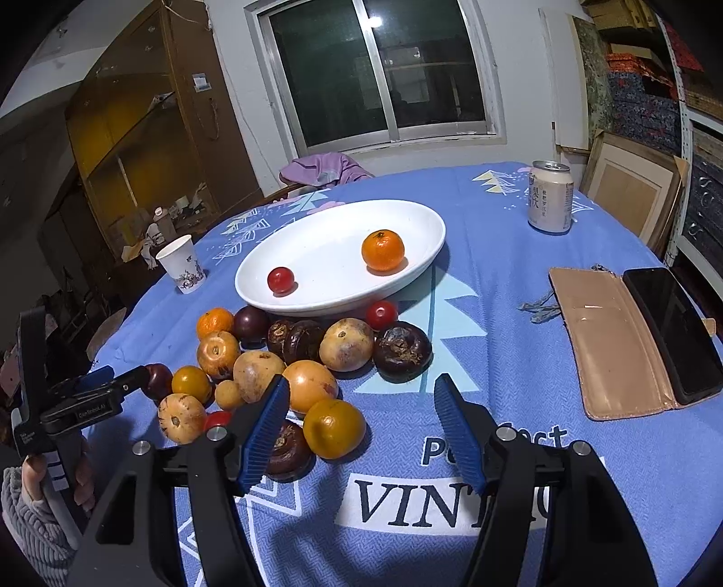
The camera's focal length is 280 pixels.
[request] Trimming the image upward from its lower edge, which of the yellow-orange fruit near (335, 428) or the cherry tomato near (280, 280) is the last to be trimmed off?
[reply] the cherry tomato
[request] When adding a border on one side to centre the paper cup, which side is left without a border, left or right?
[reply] right
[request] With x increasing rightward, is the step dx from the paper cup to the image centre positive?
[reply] yes
